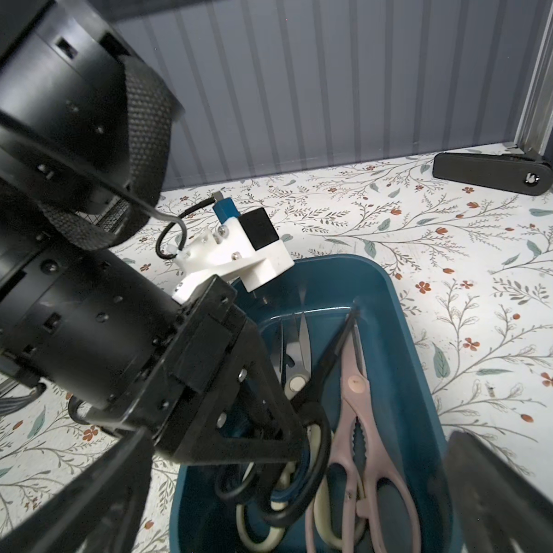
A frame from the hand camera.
- the storage box at (403, 336) sideways correction (centimeters; use signs: + is right): +7.7
- the storage box at (403, 336) distance along gripper axis (centimeters): 13.2
